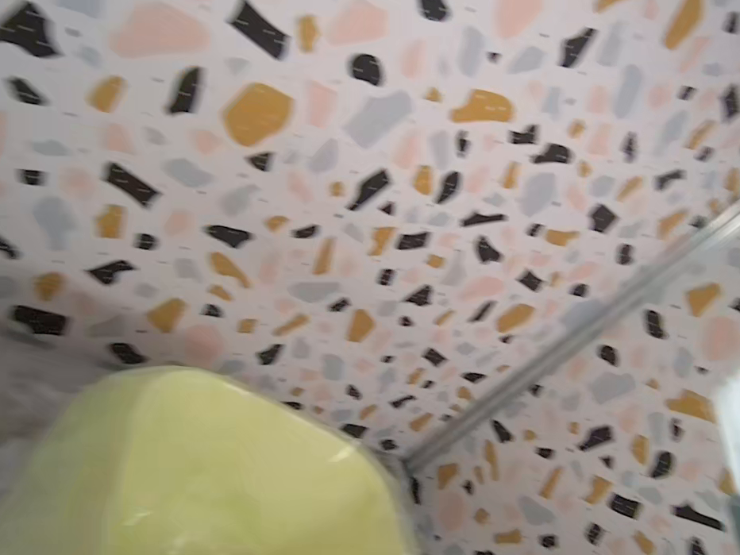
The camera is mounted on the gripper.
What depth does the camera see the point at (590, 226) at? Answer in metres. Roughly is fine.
Somewhere near 0.75 metres.
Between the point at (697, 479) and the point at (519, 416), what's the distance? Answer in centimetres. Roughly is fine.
Looks like 28 centimetres.
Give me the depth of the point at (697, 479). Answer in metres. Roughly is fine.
0.72 metres from the camera.
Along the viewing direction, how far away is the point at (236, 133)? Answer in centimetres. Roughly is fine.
Estimated at 52 centimetres.
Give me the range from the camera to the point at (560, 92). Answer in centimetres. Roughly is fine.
60 centimetres, roughly.
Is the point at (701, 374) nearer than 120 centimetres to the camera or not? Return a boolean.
true
